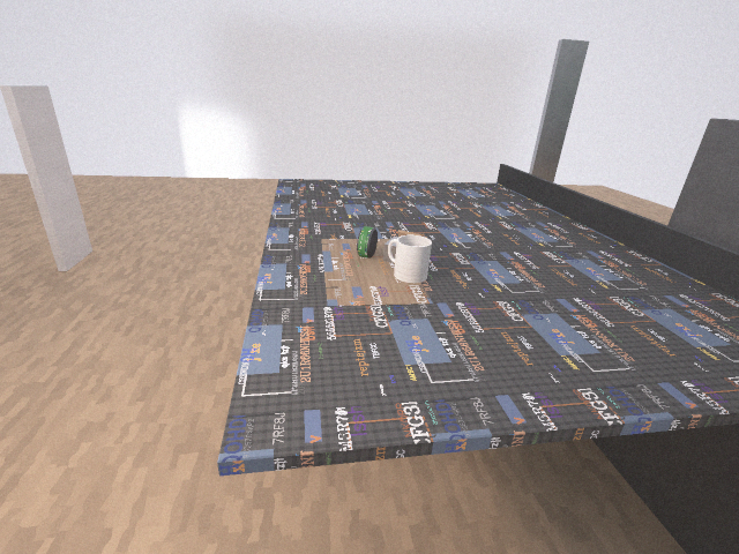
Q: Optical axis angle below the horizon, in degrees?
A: 25
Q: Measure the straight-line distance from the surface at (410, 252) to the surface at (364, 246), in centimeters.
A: 16
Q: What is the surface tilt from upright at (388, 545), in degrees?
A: 90
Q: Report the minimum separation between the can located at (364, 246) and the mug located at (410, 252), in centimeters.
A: 5
